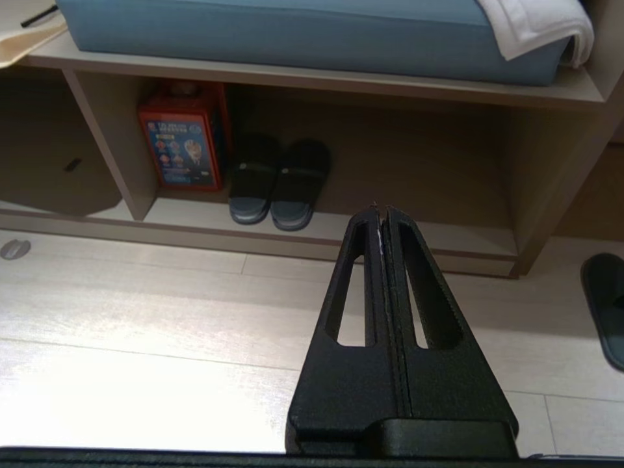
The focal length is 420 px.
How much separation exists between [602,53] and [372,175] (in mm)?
505

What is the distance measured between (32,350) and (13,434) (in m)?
0.150

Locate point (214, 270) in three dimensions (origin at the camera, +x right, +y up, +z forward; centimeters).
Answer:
(-20.5, -7.7, 91.1)

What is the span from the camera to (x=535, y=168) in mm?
786

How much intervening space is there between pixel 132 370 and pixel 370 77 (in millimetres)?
643

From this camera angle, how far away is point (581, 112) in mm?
627

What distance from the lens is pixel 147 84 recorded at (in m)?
0.865

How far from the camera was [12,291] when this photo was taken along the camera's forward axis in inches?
35.00

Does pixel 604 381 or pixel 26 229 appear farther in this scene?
pixel 26 229

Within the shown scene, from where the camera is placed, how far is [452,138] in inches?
41.93

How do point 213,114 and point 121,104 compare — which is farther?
point 213,114

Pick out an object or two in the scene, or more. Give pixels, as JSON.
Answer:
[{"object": "shoe shelf", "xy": [433, 236]}]

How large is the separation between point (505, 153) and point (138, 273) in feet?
2.820

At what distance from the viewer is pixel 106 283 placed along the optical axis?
897 mm

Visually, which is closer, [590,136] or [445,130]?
[590,136]

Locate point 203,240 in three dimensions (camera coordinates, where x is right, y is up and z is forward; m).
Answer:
(-0.229, -0.013, 0.921)

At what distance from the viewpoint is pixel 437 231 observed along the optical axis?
2.870 feet

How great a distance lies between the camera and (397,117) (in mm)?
1125
